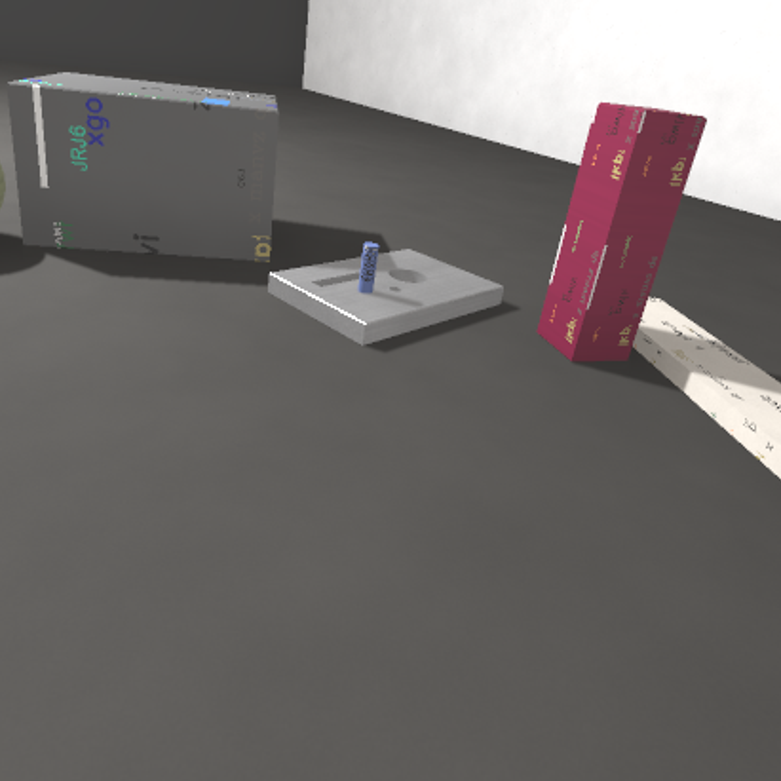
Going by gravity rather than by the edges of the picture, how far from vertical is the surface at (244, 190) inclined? approx. 0°
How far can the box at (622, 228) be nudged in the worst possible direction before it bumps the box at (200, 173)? approx. 135 millimeters
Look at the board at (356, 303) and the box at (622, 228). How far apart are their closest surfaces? approx. 30 millimeters
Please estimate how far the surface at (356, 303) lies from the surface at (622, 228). approx. 103 millimeters
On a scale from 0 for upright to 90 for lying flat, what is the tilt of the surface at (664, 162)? approx. 0°
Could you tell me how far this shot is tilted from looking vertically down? approx. 61°
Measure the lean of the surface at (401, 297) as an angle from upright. approx. 89°
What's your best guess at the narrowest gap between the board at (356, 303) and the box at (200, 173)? approx. 32 millimeters
